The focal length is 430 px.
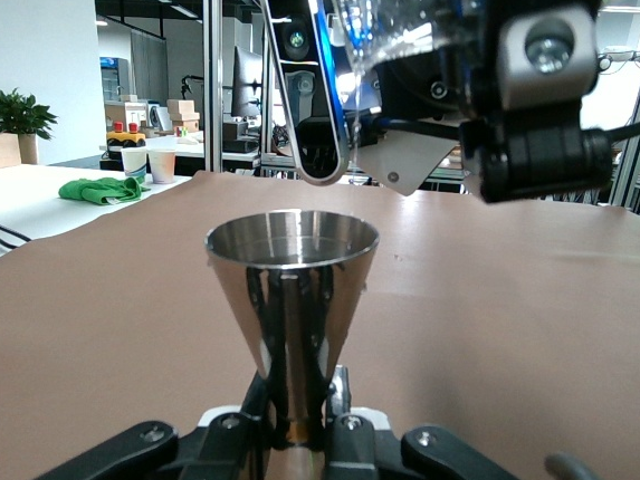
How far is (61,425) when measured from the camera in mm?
293

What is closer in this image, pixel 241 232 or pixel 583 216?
pixel 241 232

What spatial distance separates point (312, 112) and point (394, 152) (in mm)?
52

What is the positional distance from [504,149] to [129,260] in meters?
0.562

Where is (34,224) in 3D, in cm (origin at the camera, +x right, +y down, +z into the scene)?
(-48.9, -2.6, 74.4)

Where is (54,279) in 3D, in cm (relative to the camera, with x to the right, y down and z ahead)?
(-31.7, 4.7, 51.9)

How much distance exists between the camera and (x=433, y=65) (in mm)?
186

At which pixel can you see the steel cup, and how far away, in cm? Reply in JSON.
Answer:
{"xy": [290, 289], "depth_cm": 10.5}

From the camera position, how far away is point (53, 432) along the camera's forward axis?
0.287 metres

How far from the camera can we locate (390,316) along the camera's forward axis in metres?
0.478

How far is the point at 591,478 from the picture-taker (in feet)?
0.765

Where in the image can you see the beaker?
[414, 20]

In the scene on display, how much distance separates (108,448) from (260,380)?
60mm

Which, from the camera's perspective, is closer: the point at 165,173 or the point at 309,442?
the point at 309,442

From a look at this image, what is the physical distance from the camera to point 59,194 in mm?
943

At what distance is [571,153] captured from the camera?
0.407ft

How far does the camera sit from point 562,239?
2.711 feet

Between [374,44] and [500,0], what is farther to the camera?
[374,44]

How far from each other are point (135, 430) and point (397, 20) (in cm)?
16.3
